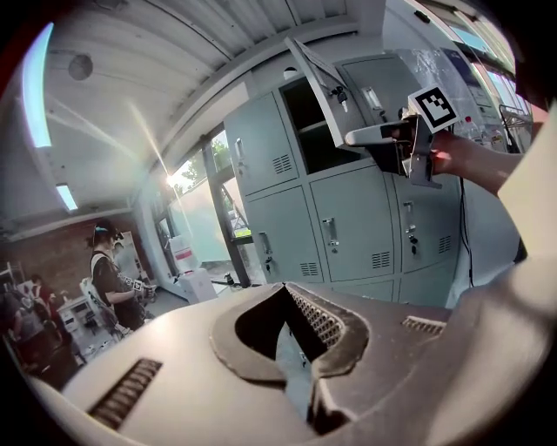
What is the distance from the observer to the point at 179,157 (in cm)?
179.1

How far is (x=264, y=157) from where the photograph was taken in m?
0.52

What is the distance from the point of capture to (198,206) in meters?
1.87

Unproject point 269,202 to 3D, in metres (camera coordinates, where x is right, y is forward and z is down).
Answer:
(-0.047, 0.551, -0.078)

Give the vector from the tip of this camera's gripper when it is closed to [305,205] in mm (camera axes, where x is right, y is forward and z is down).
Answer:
(86, 385, -113)

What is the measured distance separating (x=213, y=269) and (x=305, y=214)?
216.2 centimetres

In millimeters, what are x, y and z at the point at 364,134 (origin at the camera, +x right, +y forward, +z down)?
(141, 176, -146)

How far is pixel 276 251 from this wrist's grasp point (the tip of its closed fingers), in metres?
0.48

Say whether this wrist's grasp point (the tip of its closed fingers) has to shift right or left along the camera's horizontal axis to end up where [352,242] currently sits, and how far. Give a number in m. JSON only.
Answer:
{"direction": "right", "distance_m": 0.262}

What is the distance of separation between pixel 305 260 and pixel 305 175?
1.134 feet

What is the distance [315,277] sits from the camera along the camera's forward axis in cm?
53.4

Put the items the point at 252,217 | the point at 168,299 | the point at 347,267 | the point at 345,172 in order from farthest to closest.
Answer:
the point at 168,299 > the point at 252,217 > the point at 347,267 > the point at 345,172

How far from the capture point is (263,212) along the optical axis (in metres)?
0.57

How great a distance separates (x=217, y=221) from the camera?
68.79 inches

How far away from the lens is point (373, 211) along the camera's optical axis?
40.5cm

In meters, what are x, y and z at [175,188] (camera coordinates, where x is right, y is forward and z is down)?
(-2.000, 2.081, -0.614)

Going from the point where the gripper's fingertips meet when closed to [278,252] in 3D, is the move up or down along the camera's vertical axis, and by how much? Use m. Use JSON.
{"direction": "down", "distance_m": 0.087}

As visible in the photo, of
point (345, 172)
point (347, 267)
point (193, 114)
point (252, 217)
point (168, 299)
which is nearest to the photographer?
point (345, 172)

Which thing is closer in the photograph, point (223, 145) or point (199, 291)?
point (199, 291)

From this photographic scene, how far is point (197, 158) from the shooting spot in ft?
5.63

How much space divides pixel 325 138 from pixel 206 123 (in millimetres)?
1632

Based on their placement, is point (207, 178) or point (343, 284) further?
point (207, 178)

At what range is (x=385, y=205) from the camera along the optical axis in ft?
1.26

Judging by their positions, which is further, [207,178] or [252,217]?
[207,178]

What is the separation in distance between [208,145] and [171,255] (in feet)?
8.69

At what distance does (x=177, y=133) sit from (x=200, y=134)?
0.35 m

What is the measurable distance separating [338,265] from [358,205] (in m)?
0.25
